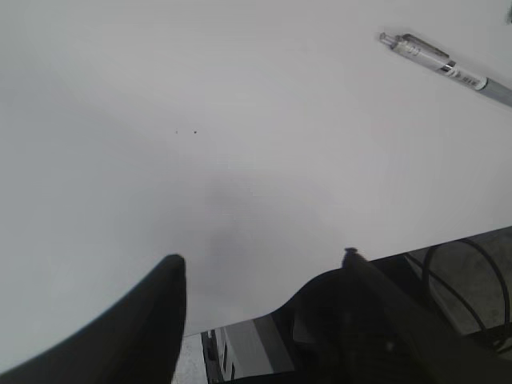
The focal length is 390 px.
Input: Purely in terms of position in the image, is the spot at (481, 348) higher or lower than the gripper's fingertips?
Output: Lower.
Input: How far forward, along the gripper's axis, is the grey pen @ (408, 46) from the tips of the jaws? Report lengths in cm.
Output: Approx. 21.2 cm.
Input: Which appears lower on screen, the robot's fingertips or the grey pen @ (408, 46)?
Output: The robot's fingertips.
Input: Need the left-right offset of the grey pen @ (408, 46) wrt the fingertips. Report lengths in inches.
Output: 4.3 in right.
